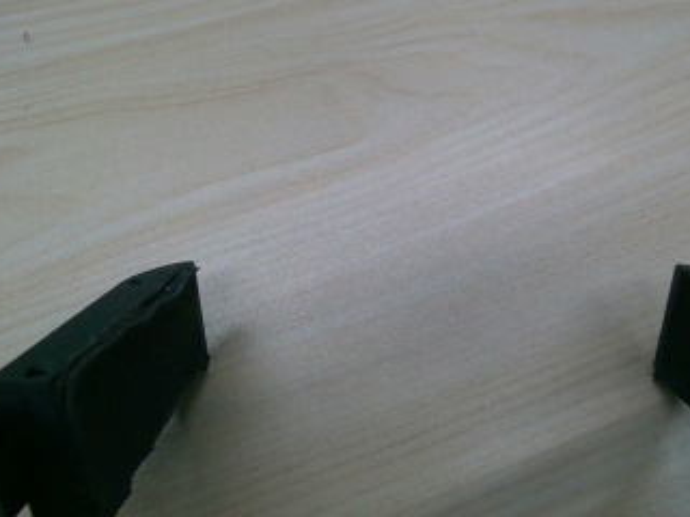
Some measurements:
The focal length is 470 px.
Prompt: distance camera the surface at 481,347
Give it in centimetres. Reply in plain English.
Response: About 9.8 centimeters.

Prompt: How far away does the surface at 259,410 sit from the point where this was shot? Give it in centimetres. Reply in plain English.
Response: 9.7 centimeters from the camera.

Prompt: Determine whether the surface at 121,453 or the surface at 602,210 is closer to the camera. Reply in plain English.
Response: The surface at 121,453 is closest.

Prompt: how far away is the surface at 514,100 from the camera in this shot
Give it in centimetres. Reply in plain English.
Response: Roughly 12.6 centimeters.

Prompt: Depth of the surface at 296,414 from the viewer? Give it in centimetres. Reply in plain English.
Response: Around 9.6 centimeters.

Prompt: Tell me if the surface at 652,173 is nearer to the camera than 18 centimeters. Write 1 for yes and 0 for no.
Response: 1

